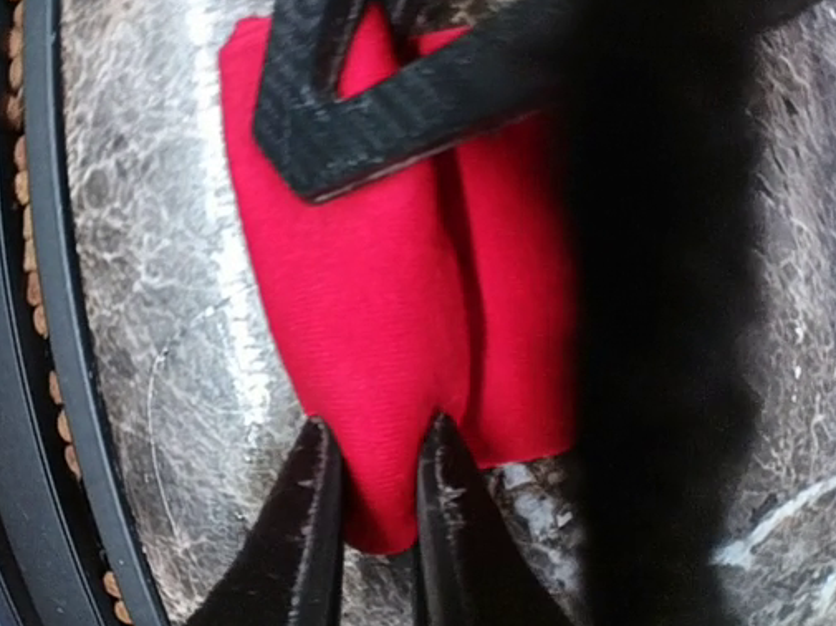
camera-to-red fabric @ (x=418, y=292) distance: 7.6cm.
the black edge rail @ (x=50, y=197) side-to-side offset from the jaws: Left 7.0cm.
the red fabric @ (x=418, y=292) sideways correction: Right 0.5cm.
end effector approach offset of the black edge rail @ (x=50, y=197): 4.2cm.
